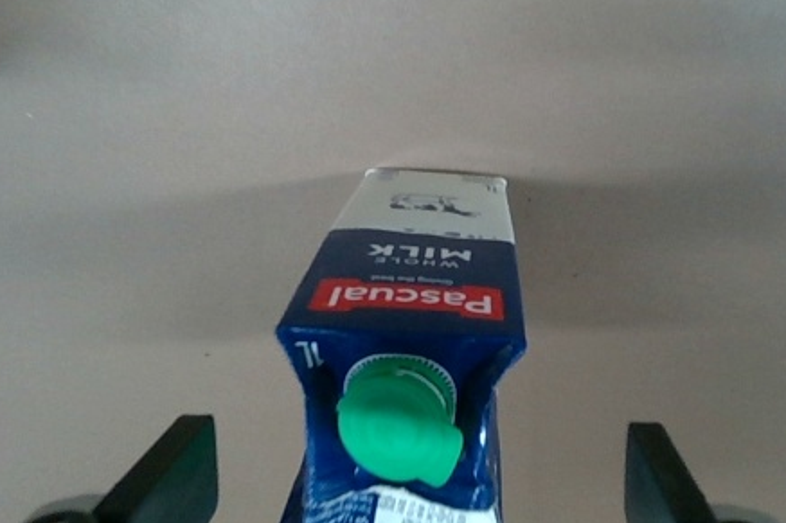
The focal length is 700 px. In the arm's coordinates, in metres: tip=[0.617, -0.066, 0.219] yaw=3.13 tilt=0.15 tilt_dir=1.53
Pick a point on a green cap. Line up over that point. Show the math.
Green cap: at (398, 405)
Going straight down, the gripper lands at: (426, 423)
Error right in the picture: about -0.007 m
Error up in the picture: about 0.005 m
Picture right, in the arm's axes = (cos(yaw), sin(yaw)) = (cos(3.13), sin(3.13)) = (-1.000, 0.012)
Picture up, in the arm's axes = (-sin(yaw), cos(yaw)) = (-0.012, -1.000)
Move = error right * picture right + error up * picture up = -0.007 * (-1.000, 0.012) + 0.005 * (-0.012, -1.000) = (0.007, -0.005) m
New position = tip + move = (0.617, -0.066) + (0.007, -0.005) = (0.624, -0.071) m
Distance to move = sqrt(0.007^2 + (-0.005)^2) = 0.009 m
Lined up before moving (within 0.02 m)? 0.009 < 0.02, so yes
